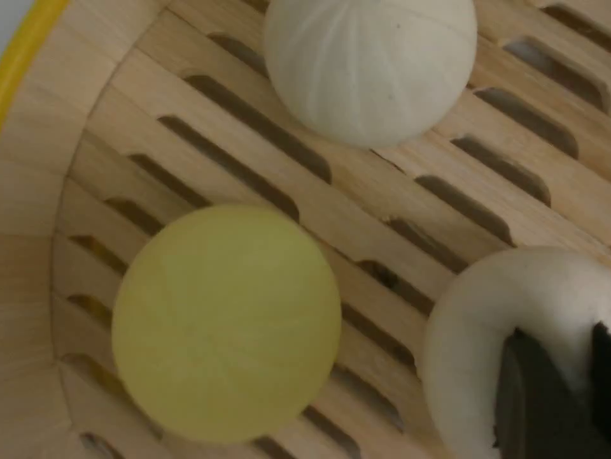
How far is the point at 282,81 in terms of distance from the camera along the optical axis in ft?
0.499

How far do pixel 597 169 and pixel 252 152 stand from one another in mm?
99

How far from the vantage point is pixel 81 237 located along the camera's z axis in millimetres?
182

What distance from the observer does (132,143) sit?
18.0cm

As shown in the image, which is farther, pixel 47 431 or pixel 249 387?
pixel 47 431

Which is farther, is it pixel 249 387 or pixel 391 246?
pixel 391 246

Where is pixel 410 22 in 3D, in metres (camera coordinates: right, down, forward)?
(0.024, -0.048, 0.135)

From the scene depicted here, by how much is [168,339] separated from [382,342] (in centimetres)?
5.9

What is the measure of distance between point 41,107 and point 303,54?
2.94 inches

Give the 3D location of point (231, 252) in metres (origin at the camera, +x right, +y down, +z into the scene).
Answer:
(-0.018, 0.006, 0.143)

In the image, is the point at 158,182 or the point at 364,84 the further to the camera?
the point at 158,182

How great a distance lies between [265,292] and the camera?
5.50 inches

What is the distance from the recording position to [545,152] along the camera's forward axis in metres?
0.161

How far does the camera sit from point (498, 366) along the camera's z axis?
12.1 centimetres

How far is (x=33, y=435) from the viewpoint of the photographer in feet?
0.522

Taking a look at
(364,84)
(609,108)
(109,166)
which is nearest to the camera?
(364,84)

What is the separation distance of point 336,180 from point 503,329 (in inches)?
2.76

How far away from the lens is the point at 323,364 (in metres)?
0.145

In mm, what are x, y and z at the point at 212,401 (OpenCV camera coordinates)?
(-22, 41, 139)

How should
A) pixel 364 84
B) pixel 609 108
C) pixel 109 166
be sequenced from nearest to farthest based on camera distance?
1. pixel 364 84
2. pixel 609 108
3. pixel 109 166

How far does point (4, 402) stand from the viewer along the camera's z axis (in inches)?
6.10

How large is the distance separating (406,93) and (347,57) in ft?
0.054

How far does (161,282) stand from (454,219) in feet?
0.266
